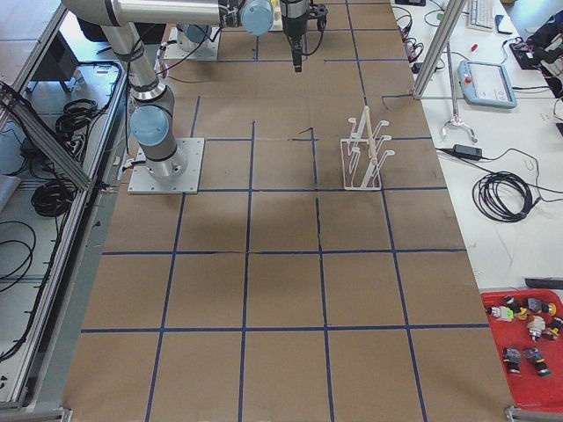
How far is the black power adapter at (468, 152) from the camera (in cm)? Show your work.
Edge pixels: (454, 150), (482, 153)
Actual size: about 11.4 cm
Size in pixels = sqrt((482 - 454)^2 + (153 - 150)^2) = 28 px
Focal length: about 320 px
Distance = focal length * actual size / size in pixels = 320 * 11.4 / 28 = 130.3 cm
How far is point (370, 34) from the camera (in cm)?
162.7
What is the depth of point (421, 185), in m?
1.18
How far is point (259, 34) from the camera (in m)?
0.78
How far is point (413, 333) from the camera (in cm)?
93.2
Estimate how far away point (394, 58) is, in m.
1.54
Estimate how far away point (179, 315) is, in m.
0.97
